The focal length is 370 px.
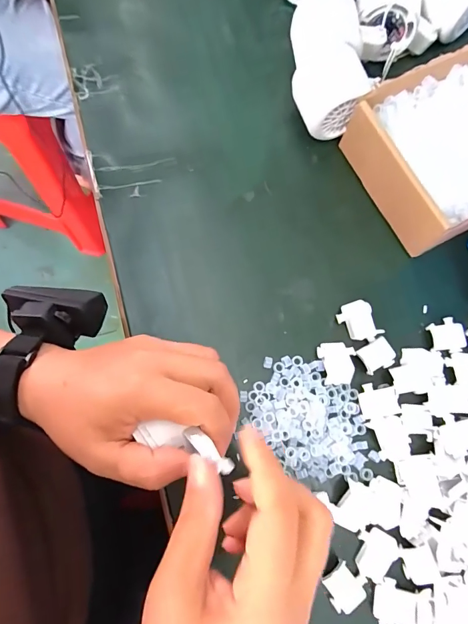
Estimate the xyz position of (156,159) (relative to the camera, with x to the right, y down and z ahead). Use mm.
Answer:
(-71, -133, 346)

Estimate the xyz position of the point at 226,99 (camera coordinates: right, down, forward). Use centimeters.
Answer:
(-0.9, -19.5, 36.7)

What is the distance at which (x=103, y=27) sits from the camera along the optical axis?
37.6cm

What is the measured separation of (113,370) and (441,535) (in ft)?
0.851

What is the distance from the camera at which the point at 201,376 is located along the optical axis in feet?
0.746

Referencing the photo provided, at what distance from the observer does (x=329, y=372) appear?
298mm

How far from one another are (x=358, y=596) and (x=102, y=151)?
0.407 m

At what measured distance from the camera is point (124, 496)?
42.4cm

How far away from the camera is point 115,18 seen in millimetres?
391

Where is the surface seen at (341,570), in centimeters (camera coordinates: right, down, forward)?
(7.7, 19.0, 26.0)

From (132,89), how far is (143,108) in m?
0.024

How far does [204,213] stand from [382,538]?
0.297 metres

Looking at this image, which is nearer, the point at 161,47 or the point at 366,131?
the point at 366,131

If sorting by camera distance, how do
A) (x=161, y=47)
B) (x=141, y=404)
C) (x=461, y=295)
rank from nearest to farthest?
1. (x=141, y=404)
2. (x=461, y=295)
3. (x=161, y=47)

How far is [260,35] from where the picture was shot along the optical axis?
409 millimetres

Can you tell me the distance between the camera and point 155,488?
205 mm

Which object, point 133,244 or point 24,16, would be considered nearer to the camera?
point 133,244

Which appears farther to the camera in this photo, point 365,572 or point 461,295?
point 461,295

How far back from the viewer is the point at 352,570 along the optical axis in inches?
10.33

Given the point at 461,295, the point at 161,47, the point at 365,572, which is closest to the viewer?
the point at 365,572

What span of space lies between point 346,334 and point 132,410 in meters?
0.189

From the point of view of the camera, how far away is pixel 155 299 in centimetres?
31.1

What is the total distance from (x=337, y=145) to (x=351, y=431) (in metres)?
0.262
